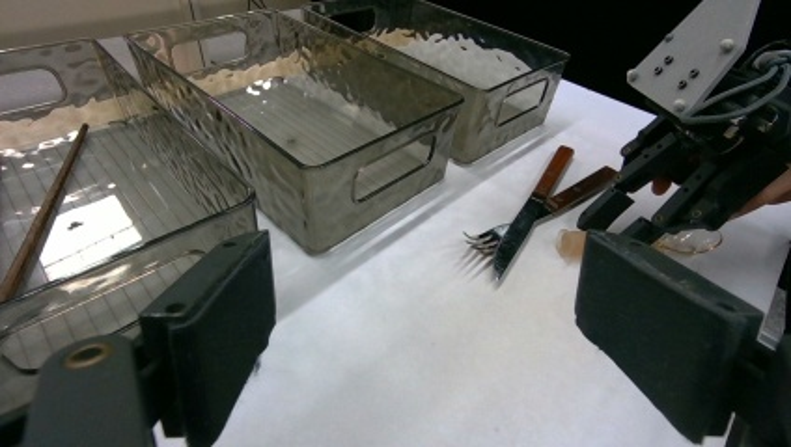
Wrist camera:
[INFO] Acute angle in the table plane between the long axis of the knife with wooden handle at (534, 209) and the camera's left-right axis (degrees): 58
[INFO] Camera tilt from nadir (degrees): 47
